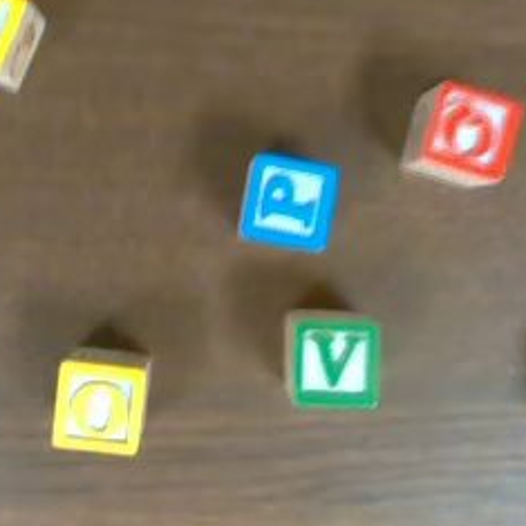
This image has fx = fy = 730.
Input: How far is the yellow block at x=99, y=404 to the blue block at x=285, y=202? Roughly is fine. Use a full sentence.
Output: Between the yellow block at x=99, y=404 and the blue block at x=285, y=202, the distance is 97 millimeters.
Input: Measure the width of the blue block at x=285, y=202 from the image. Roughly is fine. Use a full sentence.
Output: The breadth of the blue block at x=285, y=202 is about 33 millimeters.
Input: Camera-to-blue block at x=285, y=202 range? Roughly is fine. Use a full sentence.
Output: The range from the camera to the blue block at x=285, y=202 is 260 millimeters.
